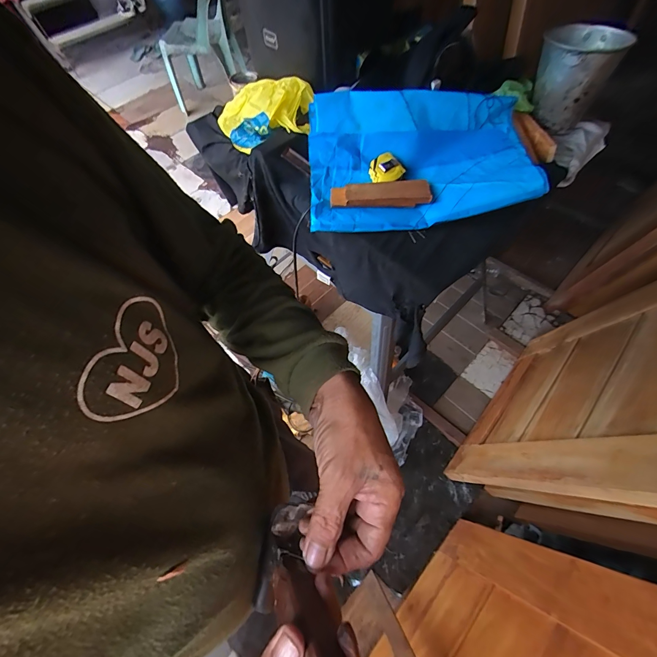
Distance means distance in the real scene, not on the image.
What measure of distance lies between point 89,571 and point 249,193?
2.394 ft

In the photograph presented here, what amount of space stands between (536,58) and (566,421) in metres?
0.812

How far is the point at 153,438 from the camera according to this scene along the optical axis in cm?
20.4

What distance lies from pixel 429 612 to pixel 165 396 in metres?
1.086

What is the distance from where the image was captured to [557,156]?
0.668 m

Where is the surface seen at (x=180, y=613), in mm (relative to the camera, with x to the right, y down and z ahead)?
(-94, 182, 213)

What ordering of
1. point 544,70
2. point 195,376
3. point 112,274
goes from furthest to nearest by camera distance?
point 544,70
point 195,376
point 112,274

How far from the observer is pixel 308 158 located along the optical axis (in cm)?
66.9

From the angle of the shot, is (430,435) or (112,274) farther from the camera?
(430,435)

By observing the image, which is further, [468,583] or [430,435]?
[430,435]

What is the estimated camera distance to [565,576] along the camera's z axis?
0.647m

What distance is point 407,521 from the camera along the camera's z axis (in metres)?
1.141

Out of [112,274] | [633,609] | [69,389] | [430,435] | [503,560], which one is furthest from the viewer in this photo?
[430,435]

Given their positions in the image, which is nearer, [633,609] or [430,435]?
[633,609]

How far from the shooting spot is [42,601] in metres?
0.142

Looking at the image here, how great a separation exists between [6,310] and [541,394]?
1251 millimetres

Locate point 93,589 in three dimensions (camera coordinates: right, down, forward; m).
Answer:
(-0.112, 0.125, 0.160)

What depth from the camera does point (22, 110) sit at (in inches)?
6.17

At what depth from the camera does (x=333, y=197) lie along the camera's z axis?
635mm

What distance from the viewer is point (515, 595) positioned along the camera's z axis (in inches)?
28.40

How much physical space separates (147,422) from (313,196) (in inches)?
21.24

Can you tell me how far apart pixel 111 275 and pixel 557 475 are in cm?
87.4

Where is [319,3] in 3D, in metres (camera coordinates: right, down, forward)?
(-0.015, -0.566, 0.582)
